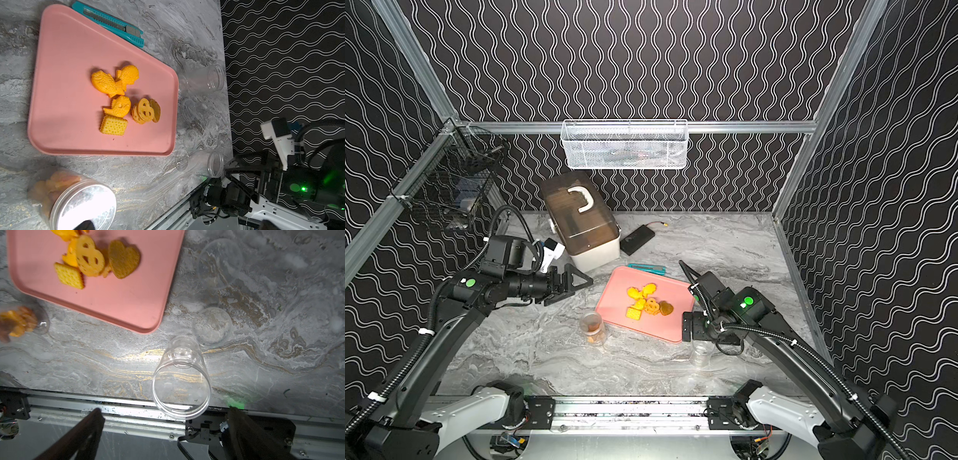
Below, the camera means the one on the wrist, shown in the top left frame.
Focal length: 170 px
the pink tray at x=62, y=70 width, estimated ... 9 in
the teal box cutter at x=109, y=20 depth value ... 13 in
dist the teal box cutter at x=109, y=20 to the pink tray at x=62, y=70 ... 5 in
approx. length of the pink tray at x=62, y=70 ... 12 in
